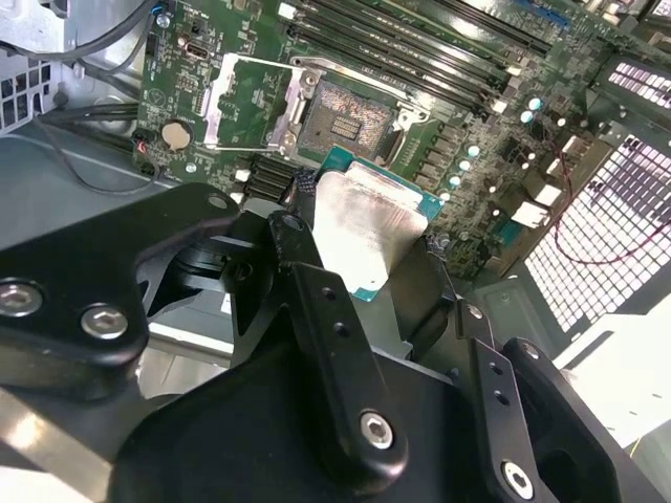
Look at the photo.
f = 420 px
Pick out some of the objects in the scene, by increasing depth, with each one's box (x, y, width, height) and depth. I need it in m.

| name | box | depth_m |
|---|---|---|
| black cable | [13, 0, 143, 62] | 0.221 |
| black cable | [78, 15, 77, 60] | 0.244 |
| black memory slot | [433, 0, 118, 56] | 0.256 |
| black memory slot | [310, 0, 194, 89] | 0.267 |
| black memory slot | [304, 13, 187, 89] | 0.281 |
| green motherboard | [136, 0, 531, 279] | 0.286 |
| black cable | [34, 115, 126, 81] | 0.290 |
| black cable | [84, 64, 55, 36] | 0.300 |
| black cable | [43, 103, 95, 16] | 0.305 |
| black cable | [49, 122, 86, 32] | 0.324 |
| black memory slot | [245, 185, 38, 17] | 0.332 |

